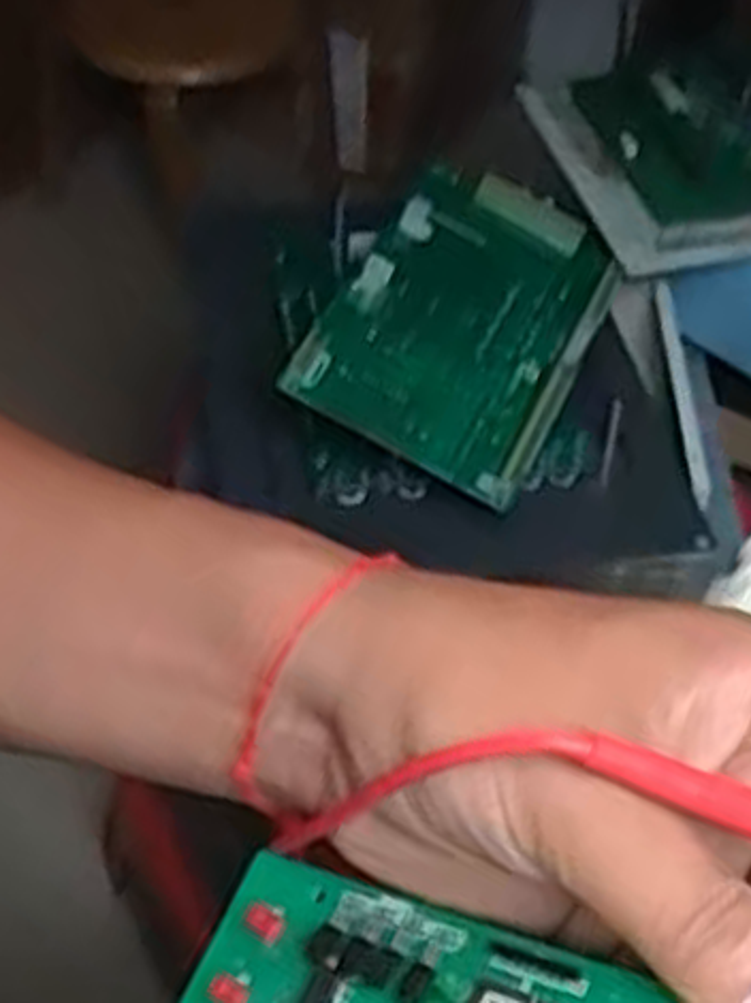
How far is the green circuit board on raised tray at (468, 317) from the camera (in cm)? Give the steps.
Edges: (533, 191), (389, 453)
Physical size ≈ 14.7 cm
Size in pixels = √((533 - 389)² + (453 - 191)²) = 299 px
Focal length ≈ 1500 px
Distance = focal length · physical size / size in pixels = 1500 · 14.7 / 299 = 73.7 cm
